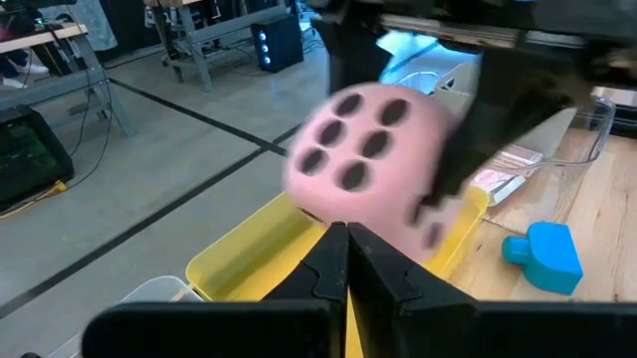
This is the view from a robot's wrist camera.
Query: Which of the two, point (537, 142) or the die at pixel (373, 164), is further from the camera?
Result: Point (537, 142)
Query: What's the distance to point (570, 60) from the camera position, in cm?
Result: 10.1 cm
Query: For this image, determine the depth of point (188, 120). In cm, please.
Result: 276.2 cm
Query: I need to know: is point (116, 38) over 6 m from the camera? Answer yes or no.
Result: No
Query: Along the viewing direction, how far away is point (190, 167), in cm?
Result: 215.1 cm
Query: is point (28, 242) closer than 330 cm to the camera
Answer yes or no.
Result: Yes
